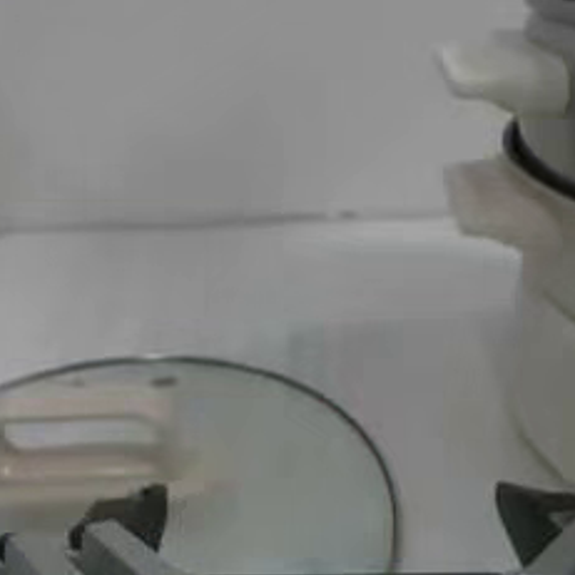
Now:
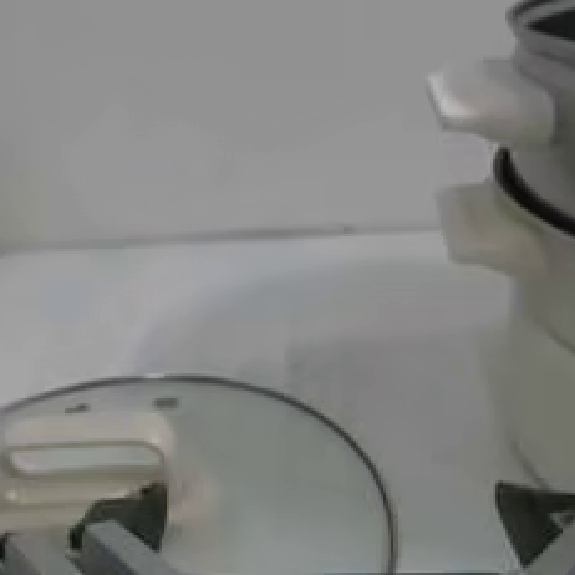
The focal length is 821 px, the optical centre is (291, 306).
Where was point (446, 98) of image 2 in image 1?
[457, 65]
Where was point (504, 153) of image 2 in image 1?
[514, 128]
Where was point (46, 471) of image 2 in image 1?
[40, 447]
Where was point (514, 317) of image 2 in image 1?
[520, 295]
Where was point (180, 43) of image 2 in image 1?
[181, 23]
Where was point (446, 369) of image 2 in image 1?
[449, 353]
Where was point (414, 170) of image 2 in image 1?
[416, 155]
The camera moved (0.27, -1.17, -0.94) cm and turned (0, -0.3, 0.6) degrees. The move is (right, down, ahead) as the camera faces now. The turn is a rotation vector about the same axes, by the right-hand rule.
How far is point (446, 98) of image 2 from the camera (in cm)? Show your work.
Match in image 1: (457, 65)
Lens distortion: small
Corrected for the turn = (457, 65) rotated by (0, 0.3, -0.6) degrees = (459, 63)
Parallax in y = 63 - 98 = -35 px
Pixels from centre = 63 - 306 = -243 px
Depth = (focal length * move down - pixels from centre * move ahead) / parallax = (821 * (-1.17) - (-243) * (-0.94)) / (-35) = (-960.57 - 228.42) / (-35) = -1188.99 / (-35) = 34.0 cm
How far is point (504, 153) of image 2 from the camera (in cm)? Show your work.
Match in image 1: (514, 128)
Lens distortion: small
Corrected for the turn = (514, 128) rotated by (0, 0.3, -0.6) degrees = (517, 125)
Parallax in y = 125 - 153 = -28 px
Pixels from centre = 125 - 306 = -181 px
Depth = (focal length * move down - pixels from centre * move ahead) / parallax = (821 * (-1.17) - (-181) * (-0.94)) / (-28) = (-960.57 - 170.14) / (-28) = -1130.71 / (-28) = 40.4 cm
